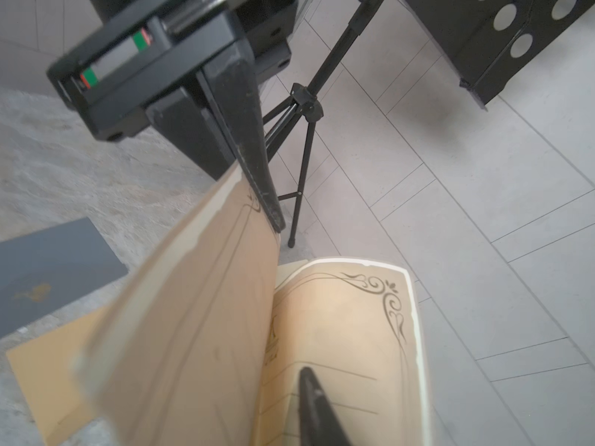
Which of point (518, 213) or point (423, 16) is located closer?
point (423, 16)

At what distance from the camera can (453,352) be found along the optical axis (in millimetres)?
506

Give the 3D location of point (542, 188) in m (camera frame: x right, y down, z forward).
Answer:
(0.365, -0.046, 0.425)

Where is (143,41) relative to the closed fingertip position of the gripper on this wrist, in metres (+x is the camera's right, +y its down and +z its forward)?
(-0.049, -0.120, 0.001)

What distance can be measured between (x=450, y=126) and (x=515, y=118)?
85mm

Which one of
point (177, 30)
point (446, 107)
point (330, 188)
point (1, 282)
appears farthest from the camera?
point (330, 188)

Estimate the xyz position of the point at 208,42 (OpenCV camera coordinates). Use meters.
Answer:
(-0.034, -0.062, 0.093)

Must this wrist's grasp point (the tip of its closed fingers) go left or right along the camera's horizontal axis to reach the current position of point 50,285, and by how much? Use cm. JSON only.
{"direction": "left", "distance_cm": 31.6}

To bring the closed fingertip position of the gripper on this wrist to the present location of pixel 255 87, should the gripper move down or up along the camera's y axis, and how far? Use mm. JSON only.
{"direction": "up", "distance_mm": 106}

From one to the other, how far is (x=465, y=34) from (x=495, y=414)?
574mm

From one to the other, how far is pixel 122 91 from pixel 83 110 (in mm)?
18

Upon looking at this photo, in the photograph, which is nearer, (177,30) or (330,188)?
(177,30)

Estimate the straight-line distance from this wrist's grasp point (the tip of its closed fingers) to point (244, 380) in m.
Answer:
0.01

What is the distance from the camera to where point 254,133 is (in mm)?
109

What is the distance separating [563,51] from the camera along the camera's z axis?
0.41 metres

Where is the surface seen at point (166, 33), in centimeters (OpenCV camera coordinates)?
(-5.0, -6.7, 9.3)

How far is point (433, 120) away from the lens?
0.51m

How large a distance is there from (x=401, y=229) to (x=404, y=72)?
289 millimetres

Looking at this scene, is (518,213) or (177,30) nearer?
(177,30)

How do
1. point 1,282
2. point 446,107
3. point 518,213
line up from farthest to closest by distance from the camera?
point 446,107, point 518,213, point 1,282

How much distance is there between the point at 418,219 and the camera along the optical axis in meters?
0.54

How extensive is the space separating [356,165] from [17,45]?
2.278 feet

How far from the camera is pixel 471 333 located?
1.596ft

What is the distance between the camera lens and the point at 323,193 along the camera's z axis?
667mm

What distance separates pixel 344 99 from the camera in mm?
611

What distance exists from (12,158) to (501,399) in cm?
89.9

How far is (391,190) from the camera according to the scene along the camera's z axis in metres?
0.56
